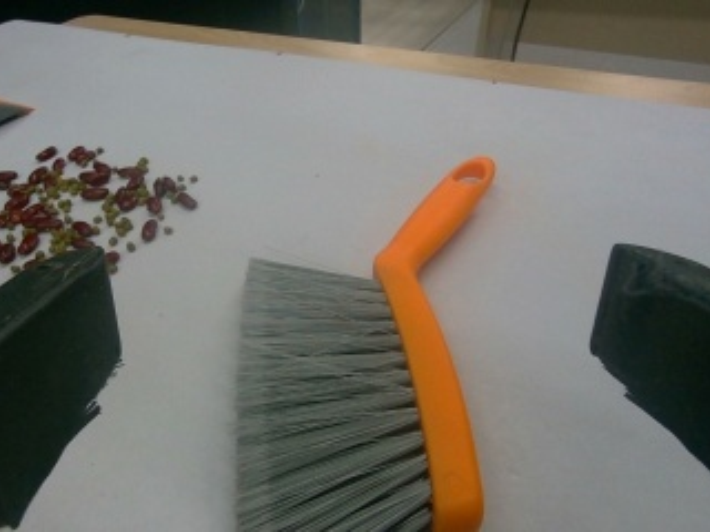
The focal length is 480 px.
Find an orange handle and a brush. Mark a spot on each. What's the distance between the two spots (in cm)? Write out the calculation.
Orange handle: pixel (449, 205), depth ≈ 24.3 cm
Brush: pixel (356, 448), depth ≈ 16.0 cm
Difference in the image plane ≈ 10.6 cm
Depth difference = 24.3 - 16.0 = 8.3 cm
Distance = √(difference in the image plane² + depth difference²) = √(10.6² + 8.3²) = 13.5 cm
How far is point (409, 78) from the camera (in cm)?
39.9
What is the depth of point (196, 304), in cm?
22.2
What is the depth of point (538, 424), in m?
0.169
